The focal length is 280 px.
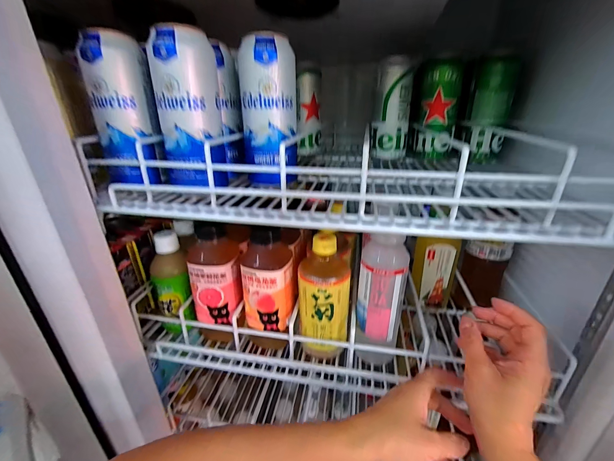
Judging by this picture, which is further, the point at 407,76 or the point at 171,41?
the point at 407,76

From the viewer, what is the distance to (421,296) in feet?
1.571

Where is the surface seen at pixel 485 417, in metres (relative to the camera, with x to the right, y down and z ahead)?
(0.160, 0.167, 0.254)

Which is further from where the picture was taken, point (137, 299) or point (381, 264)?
point (137, 299)

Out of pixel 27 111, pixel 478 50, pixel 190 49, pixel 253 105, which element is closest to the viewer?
pixel 27 111

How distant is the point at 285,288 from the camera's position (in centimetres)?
37.4

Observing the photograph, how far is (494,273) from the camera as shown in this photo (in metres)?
0.493

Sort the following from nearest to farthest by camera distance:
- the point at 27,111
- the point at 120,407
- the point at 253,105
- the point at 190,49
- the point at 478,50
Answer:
the point at 27,111
the point at 190,49
the point at 253,105
the point at 120,407
the point at 478,50

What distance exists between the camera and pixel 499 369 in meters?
0.266

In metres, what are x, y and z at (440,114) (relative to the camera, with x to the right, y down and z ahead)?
(0.225, -0.195, 0.478)

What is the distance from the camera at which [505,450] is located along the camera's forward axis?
24.2cm

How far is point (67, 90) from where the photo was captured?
13.44 inches

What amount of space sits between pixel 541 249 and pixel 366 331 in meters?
0.293

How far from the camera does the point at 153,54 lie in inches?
10.73

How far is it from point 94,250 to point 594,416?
0.561 metres

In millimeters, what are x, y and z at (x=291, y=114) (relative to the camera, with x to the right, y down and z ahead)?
(-18, -138, 337)

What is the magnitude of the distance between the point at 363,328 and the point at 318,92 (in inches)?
17.00

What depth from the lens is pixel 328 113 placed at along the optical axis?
0.693 metres

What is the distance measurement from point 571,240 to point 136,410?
53.3 centimetres

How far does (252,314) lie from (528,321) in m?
0.310

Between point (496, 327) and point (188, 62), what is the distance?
1.381ft

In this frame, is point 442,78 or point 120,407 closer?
point 120,407

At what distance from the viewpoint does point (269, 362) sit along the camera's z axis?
0.393 metres
